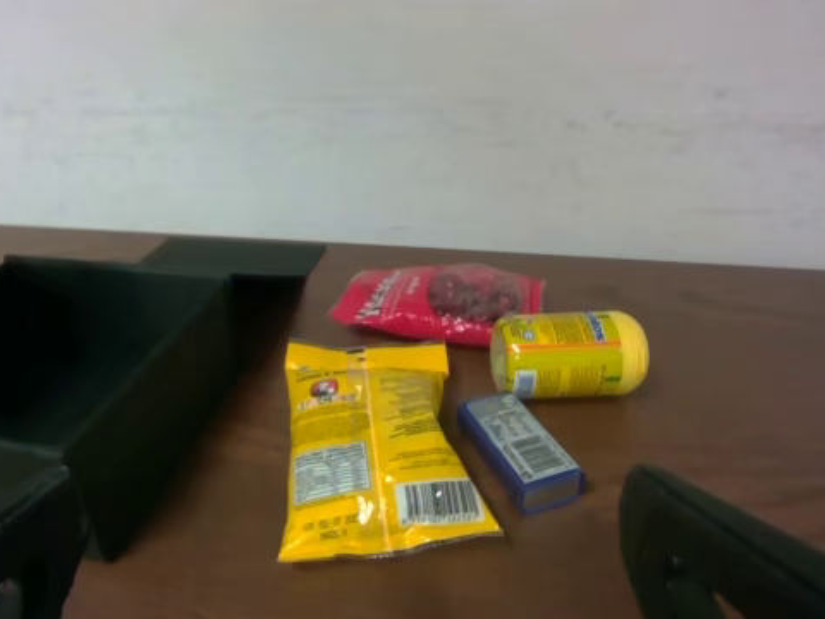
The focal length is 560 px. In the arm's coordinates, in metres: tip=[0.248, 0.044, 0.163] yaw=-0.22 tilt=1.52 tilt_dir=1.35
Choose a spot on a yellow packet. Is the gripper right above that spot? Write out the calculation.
Yellow packet: at (384, 492)
Spot straight below the gripper: below the image
Error right in the image ≈ 0.011 m
Error up in the image ≈ 0.141 m
Image right, in the arm's axes = (cos(yaw), sin(yaw)) = (cos(-0.22), sin(-0.22)) = (0.976, -0.218)
Image up, in the arm's axes = (-sin(yaw), cos(yaw)) = (0.218, 0.976)
Move = error right × image right + error up × image up = 0.011 × (0.976, -0.218) + 0.141 × (0.218, 0.976) = (0.041, 0.135) m
Target = tip + move = (0.248, 0.044) + (0.041, 0.135) = (0.289, 0.179) m
Distance to move = √(0.041² + 0.135²) = 0.141 m
Lined up (within 0.02 m)? 0.141 ≥ 0.02, so no
